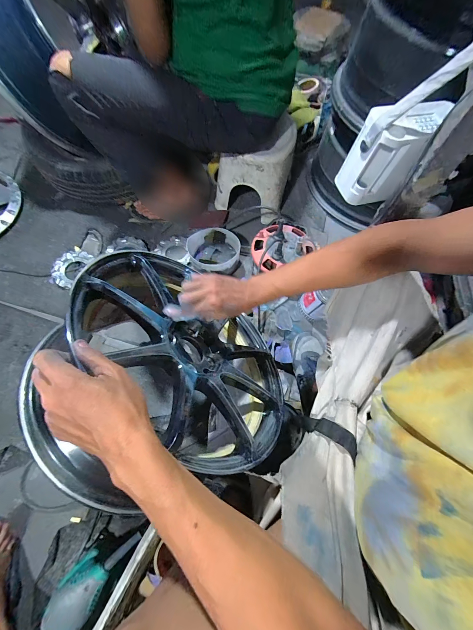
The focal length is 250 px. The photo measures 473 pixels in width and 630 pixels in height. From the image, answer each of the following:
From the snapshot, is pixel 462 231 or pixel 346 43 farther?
pixel 346 43

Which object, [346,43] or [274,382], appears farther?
[346,43]

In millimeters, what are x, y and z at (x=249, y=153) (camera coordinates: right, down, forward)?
(38, -472, 737)

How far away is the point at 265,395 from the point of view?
496mm

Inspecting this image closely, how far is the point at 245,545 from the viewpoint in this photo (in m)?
0.211

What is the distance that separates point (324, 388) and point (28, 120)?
3.290 ft

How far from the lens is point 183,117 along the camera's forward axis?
0.609 metres

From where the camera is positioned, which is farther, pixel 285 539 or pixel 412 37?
pixel 412 37

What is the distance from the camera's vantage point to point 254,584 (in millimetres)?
193

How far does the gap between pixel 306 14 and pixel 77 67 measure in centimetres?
97.0

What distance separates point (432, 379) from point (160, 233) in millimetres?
879

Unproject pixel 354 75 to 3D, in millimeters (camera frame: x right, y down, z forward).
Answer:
(301, -612, 647)

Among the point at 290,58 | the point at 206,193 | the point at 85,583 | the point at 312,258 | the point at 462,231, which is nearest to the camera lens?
the point at 462,231

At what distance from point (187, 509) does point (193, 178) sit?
96.2 centimetres

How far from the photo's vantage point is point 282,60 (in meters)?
0.577

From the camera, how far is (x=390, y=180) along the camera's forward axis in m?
0.553

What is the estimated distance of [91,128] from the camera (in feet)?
1.943

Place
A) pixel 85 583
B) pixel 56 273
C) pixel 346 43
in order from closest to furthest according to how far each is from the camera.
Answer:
pixel 85 583 < pixel 56 273 < pixel 346 43

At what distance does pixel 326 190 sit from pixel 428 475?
0.947 metres

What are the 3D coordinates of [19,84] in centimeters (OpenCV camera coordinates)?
(-54.2, -57.8, 63.3)

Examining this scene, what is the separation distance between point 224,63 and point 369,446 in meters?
0.755

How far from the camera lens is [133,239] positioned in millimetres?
865

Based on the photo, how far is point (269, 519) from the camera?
374 millimetres
